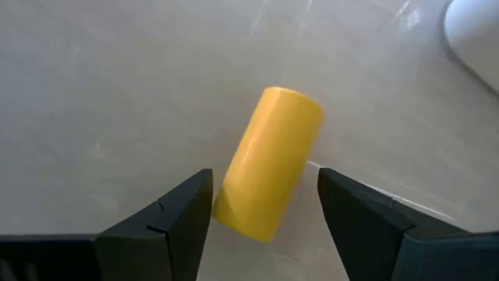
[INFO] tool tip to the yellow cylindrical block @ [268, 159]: 0.6 inches.
